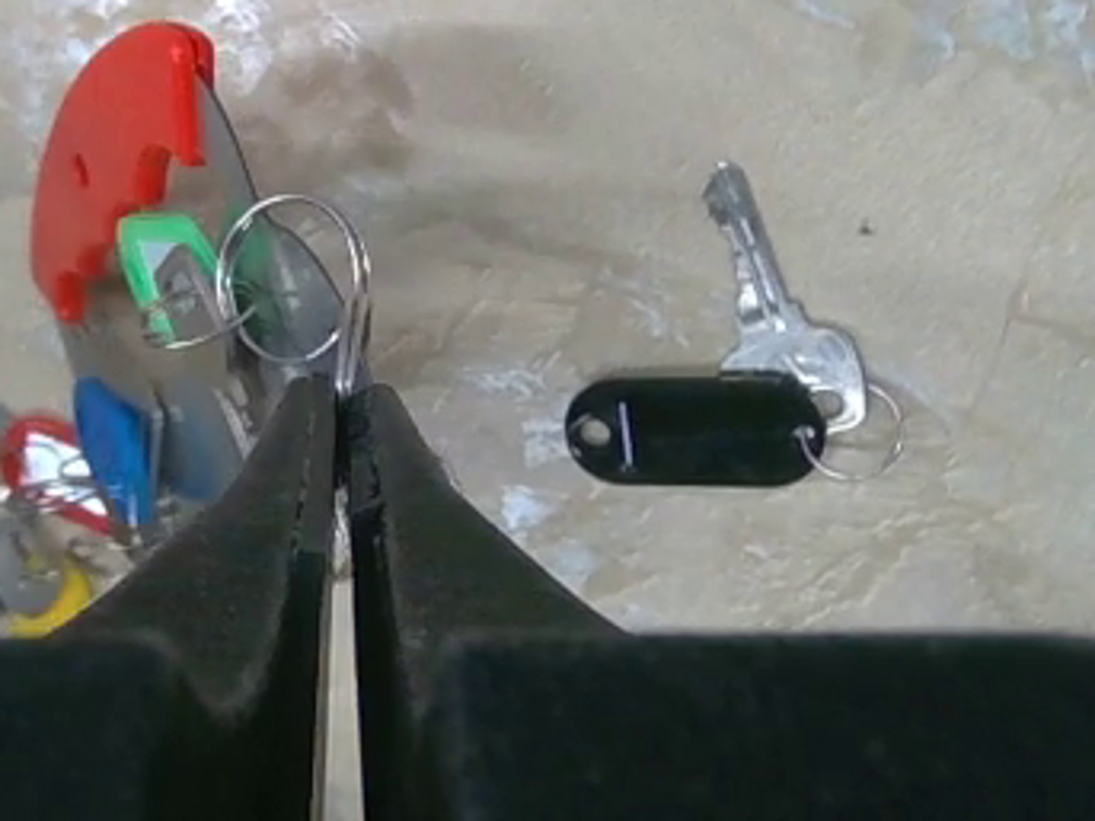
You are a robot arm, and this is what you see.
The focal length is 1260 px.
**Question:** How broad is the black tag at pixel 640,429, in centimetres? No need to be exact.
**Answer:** 2cm

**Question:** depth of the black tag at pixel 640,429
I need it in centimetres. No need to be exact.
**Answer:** 24cm

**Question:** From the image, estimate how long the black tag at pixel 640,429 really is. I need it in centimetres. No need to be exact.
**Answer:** 5cm

